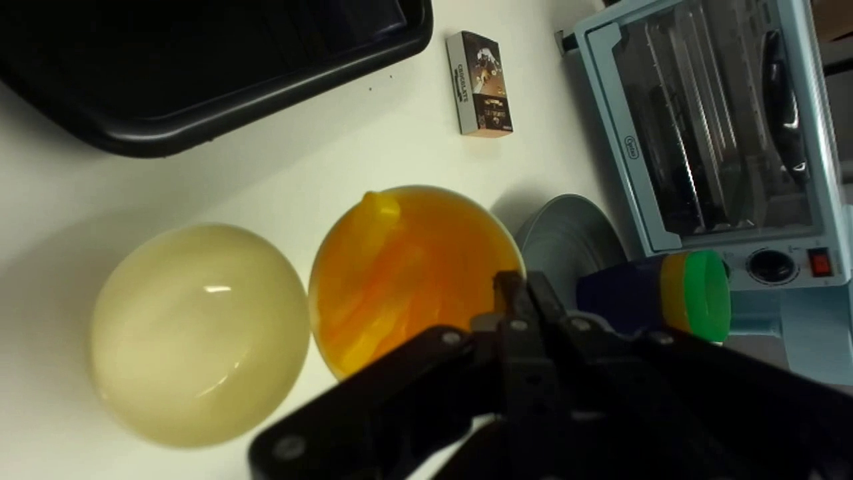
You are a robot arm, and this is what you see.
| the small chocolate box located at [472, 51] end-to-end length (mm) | 81 |
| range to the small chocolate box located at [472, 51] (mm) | 373 |
